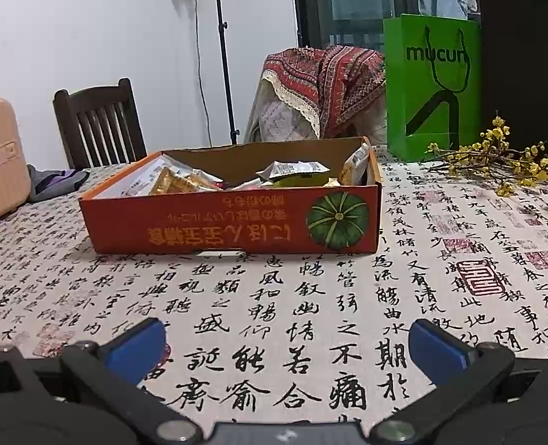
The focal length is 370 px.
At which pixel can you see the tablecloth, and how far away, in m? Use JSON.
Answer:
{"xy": [337, 323], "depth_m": 0.264}

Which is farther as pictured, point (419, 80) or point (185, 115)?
point (185, 115)

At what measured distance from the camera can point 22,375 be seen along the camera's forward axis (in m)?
0.064

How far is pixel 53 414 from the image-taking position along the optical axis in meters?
0.053

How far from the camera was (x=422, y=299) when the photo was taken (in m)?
0.276

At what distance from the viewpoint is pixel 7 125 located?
0.588 metres

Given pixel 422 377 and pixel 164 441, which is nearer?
pixel 164 441

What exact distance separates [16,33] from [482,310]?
1.156 meters

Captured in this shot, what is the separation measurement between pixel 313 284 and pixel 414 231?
0.144 metres

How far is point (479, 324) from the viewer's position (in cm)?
23.6

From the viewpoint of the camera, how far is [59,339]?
0.878ft

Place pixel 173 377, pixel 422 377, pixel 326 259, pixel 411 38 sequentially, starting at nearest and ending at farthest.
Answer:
pixel 422 377
pixel 173 377
pixel 326 259
pixel 411 38

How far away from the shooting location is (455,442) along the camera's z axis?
0.048m

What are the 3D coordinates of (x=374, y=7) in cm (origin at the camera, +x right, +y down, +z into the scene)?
(56.8, -125.2, 185.3)

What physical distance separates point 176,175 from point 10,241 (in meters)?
0.335

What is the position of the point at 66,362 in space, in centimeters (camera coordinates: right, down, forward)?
(-5.0, 3.3, 7.5)

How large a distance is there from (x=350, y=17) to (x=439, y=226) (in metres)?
1.949

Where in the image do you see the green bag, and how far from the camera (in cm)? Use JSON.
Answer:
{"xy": [431, 87], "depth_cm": 58.4}

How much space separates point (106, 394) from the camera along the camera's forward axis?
64 millimetres
